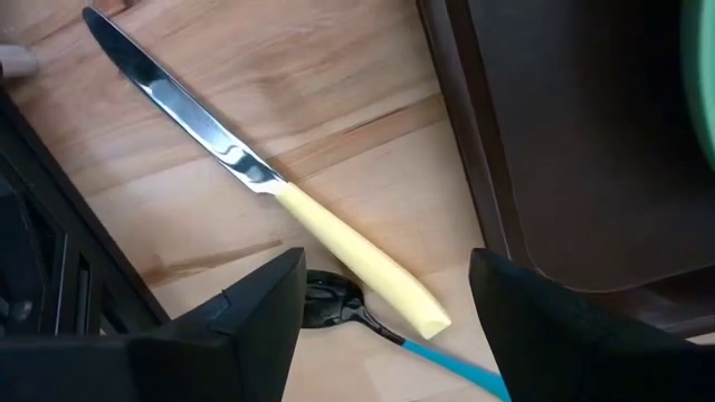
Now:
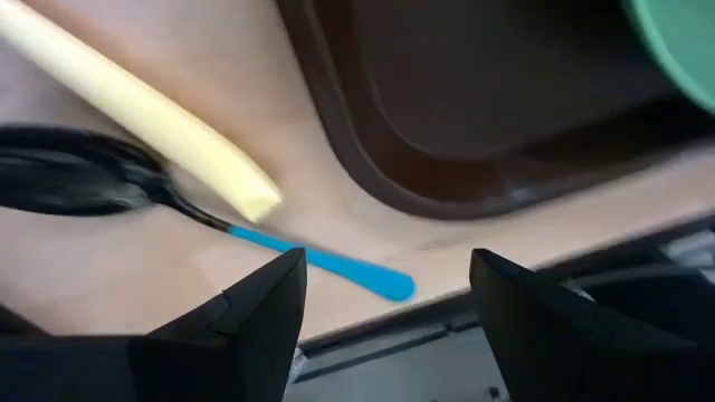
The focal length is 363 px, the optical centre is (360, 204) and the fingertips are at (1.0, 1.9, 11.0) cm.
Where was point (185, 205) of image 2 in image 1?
[373, 322]
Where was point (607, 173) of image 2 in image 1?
out of view
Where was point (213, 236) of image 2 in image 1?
[388, 347]
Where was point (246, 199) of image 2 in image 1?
[424, 321]
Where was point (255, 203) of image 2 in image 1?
[431, 325]
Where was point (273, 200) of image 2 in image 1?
[445, 323]
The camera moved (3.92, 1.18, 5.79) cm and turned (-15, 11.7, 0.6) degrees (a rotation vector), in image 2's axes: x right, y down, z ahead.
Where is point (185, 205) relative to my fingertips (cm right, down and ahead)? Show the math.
Same point in image 1: (373, 322)
Lens distortion: small
Corrected for the turn = (373, 322) rotated by (15, -11.7, -0.6) degrees = (300, 224)
Parallax in x = 300 − 185 = 115 px
Pixels from centre = 300 − 360 = -60 px
Depth = (focal length × move right − pixels from centre × move ahead) ÷ parallax = (363 × 3.92 − (-60) × 5.79) ÷ 115 = (1422.96 − (-347.4)) ÷ 115 = 1770.36 ÷ 115 = 15.4 cm
Right of the camera = (x − centre x) × depth ÷ focal length = (185 − 360) × 15.4 ÷ 363 = -7.4 cm
Down from the camera = (y − centre y) × depth ÷ focal length = (205 − 204) × 15.4 ÷ 363 = 0.0 cm
From the fingertips = (right, down, depth) − fingertips = (-7.4, 0.0, 15.4) − (1.0, 1.9, 11.0) = (-8.4, -1.9, 4.4) cm
Between the fingers? no
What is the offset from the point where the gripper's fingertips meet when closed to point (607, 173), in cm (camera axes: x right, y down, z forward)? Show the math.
Same point in image 1: out of view, so can't triangulate
Depth by eye ≈ 15.2 cm
Right of the camera ≈ 10.5 cm
Down from the camera ≈ -1.3 cm
From the fingertips = (right, down, depth) − fingertips = (10.5, -1.3, 15.2) − (1.0, 1.9, 11.0) = (9.5, -3.2, 4.2) cm
Between the fingers? no
